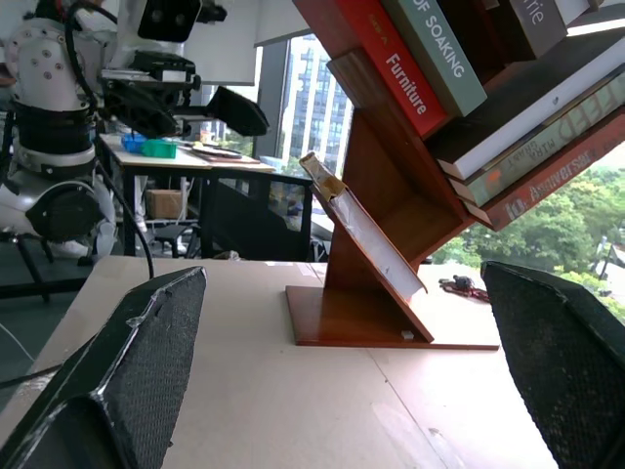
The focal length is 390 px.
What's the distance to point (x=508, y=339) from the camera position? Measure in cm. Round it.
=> 9
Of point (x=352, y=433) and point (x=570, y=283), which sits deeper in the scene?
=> point (x=352, y=433)
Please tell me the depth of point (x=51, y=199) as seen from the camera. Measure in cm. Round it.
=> 34
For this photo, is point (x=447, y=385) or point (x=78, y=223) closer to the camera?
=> point (x=78, y=223)
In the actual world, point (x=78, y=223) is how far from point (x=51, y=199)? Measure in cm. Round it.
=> 3
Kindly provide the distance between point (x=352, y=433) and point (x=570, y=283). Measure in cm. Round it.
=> 33
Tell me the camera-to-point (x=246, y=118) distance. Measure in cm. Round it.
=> 34
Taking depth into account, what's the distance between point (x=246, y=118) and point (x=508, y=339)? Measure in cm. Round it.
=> 30
